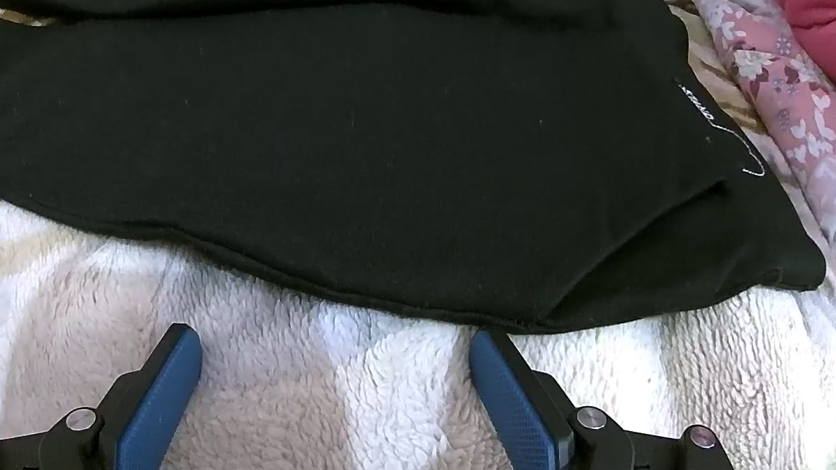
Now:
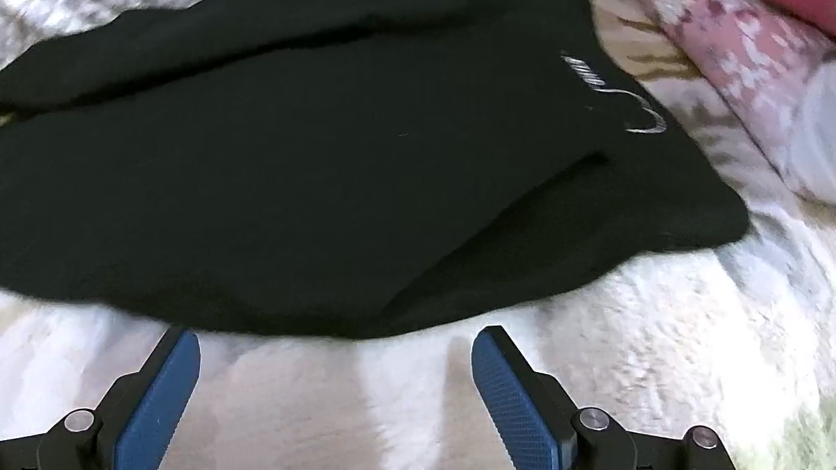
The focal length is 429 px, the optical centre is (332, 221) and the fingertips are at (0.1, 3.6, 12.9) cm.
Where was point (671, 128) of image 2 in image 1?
[768, 174]
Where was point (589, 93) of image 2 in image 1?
[706, 125]
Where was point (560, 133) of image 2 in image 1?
[688, 157]
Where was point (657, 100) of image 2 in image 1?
[754, 146]
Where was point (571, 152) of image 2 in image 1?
[703, 177]
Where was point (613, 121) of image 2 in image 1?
[729, 156]
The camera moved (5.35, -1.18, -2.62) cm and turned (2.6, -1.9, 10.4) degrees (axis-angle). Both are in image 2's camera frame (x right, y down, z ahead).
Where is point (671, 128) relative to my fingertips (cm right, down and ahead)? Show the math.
Same point in image 1: (768, 174)
Lens distortion: too large to triangulate
Depth ≈ 13.7 cm
Right of the camera ≈ 14.4 cm
Down from the camera ≈ -4.0 cm
Offset = (right, down, depth) - fingertips = (14.4, -4.0, 13.7) - (0.1, 3.6, 12.9) = (14.3, -7.6, 0.8) cm
Between the fingers? no
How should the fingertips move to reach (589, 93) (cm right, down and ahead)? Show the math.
Same point in image 1: (706, 125)
Lens distortion: too large to triangulate
Depth ≈ 16.4 cm
Right of the camera ≈ 11.7 cm
Down from the camera ≈ -5.9 cm
Offset = (right, down, depth) - fingertips = (11.7, -5.9, 16.4) - (0.1, 3.6, 12.9) = (11.6, -9.5, 3.5) cm
Between the fingers? no
